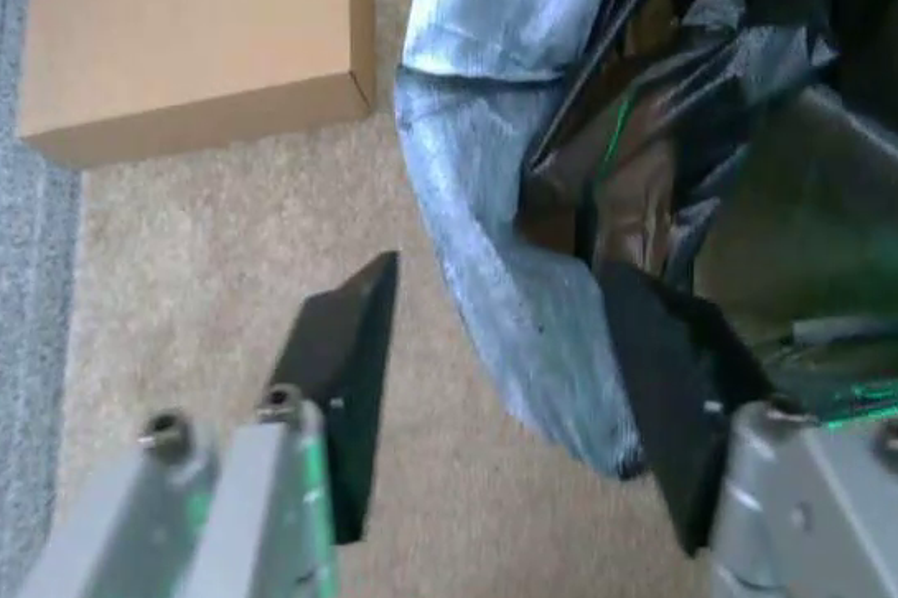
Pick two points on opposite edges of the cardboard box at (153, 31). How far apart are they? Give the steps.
Real size ≈ 29.7 cm
Endpoints: (27, 31), (373, 31)
Size in pixels = 373 - 27 = 346 px
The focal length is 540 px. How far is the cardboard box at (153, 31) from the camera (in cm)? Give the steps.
Depth = focal length * real size / size in pixels = 540 * 29.7 / 346 = 46.4 cm
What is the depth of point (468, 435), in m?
0.399
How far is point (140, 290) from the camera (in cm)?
45.5
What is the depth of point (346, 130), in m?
0.453
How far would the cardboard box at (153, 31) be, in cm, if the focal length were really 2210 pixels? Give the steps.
Depth = focal length * real size / size in pixels = 2210 * 29.7 / 346 = 189.7 cm
